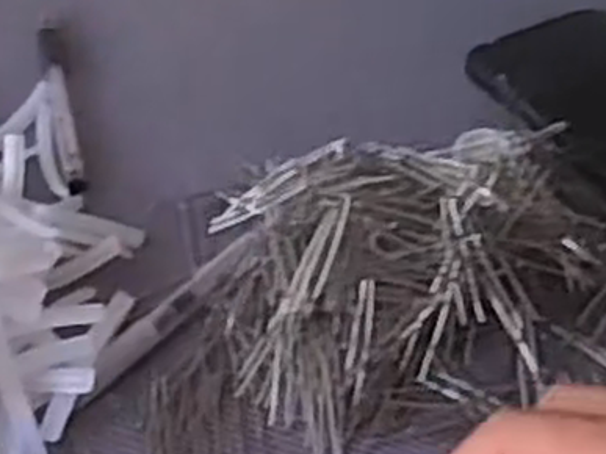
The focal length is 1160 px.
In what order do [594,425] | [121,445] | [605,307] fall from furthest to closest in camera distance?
[605,307], [121,445], [594,425]

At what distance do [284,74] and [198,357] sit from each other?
165 millimetres

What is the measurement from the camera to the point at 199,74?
531 mm

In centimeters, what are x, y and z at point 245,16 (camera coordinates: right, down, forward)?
(-2.7, -10.2, 56.6)

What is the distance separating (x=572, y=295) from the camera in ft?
1.442

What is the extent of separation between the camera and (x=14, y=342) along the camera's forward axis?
1.315ft

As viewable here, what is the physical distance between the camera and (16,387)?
390mm

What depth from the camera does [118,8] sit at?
0.569 m

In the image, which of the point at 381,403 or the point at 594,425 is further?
the point at 381,403

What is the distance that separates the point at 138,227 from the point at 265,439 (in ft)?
0.347

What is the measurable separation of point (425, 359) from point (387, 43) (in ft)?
0.612

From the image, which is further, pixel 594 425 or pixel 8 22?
pixel 8 22

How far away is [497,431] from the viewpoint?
324 millimetres

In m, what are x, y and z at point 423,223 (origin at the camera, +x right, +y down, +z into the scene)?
(0.040, -0.002, 0.422)

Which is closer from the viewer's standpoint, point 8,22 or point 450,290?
point 450,290

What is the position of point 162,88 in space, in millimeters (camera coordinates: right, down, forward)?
(-63, -62, 524)

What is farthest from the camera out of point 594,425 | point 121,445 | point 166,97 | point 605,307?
point 166,97

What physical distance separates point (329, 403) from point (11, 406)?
0.351ft

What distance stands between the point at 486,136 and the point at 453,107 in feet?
0.110

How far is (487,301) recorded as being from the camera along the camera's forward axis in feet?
1.385

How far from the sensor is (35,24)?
0.557 m

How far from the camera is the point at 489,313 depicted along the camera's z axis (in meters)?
0.423

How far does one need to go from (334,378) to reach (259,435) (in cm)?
3.2
